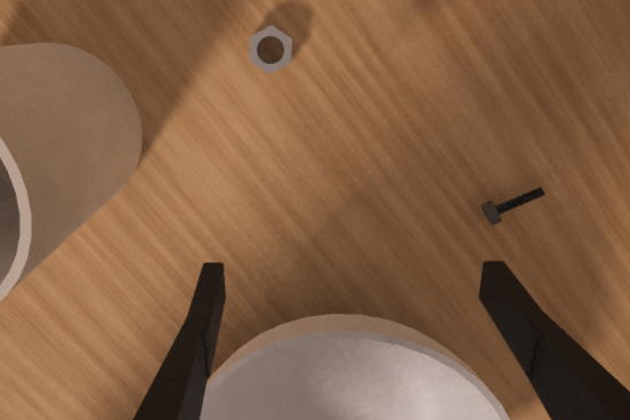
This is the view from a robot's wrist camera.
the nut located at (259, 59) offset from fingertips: left: 3.1 centimeters, up: 5.7 centimeters, forward: 6.2 centimeters
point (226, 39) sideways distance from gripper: left: 4.4 centimeters
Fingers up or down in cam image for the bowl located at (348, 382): down
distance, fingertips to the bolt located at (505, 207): 9.0 centimeters
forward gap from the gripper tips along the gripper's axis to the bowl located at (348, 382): 5.7 centimeters
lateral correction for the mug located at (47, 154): left
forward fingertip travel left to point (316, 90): 6.9 centimeters
